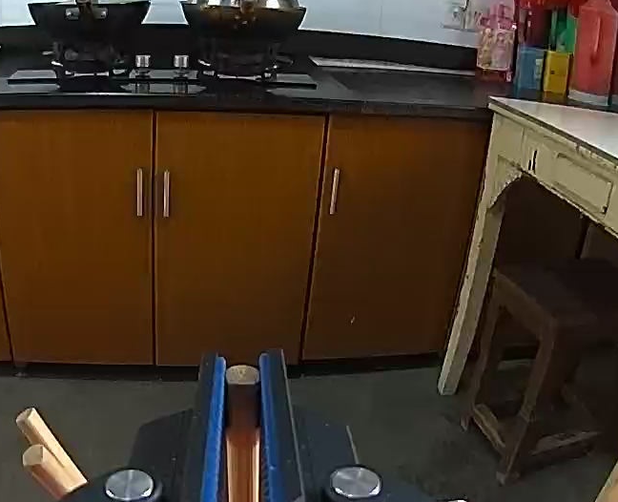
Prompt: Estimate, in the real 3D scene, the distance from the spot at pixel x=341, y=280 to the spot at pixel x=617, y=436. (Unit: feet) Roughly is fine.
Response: 3 feet

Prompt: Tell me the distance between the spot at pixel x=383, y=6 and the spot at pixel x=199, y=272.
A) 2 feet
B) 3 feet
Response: B

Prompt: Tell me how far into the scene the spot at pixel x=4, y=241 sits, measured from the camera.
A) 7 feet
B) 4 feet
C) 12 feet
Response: B

